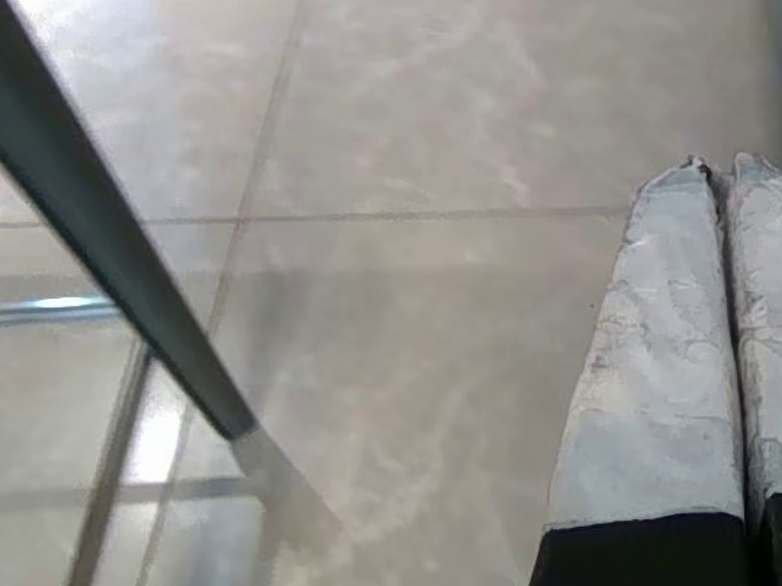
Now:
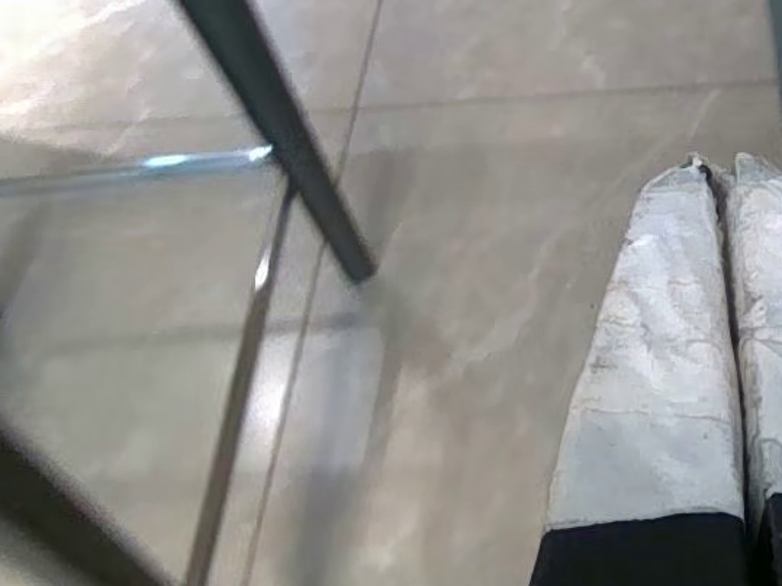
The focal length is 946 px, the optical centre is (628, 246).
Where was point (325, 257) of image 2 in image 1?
[193, 407]
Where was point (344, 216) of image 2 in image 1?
[214, 360]
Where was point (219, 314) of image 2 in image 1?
[64, 474]
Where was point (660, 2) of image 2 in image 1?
[590, 106]
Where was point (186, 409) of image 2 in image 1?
out of view
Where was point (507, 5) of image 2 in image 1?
[421, 100]
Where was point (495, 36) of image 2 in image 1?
[406, 138]
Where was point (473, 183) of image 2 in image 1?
[374, 317]
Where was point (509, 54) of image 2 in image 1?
[422, 160]
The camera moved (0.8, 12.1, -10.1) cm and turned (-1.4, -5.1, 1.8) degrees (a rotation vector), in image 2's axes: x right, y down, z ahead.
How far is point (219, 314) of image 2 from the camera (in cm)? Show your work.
In image 1: (64, 474)
Lens distortion: small
Without the rotation = (64, 474) rotated by (1.4, 5.1, -1.8) degrees = (182, 455)
Parallax in y = 455 - 314 = 141 px
Pixels from centre = 455 - 246 = 209 px
Depth = (focal length * move down - pixels from centre * move ahead) / parallax = (946 * 12.1 - 209 * (-10.1)) / 141 = (11446.6 - (-2110.9)) / 141 = 13557.5 / 141 = 96.2 cm
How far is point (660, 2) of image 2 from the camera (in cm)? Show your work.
In image 1: (590, 106)
Lens distortion: small
Without the rotation = (590, 106) rotated by (1.4, 5.1, -1.8) degrees = (670, 82)
Parallax in y = 82 - 2 = 80 px
Pixels from centre = 82 - 246 = -164 px
Depth = (focal length * move down - pixels from centre * move ahead) / parallax = (946 * 12.1 - (-164) * (-10.1)) / 80 = (11446.6 - 1656.4) / 80 = 9790.2 / 80 = 122.4 cm
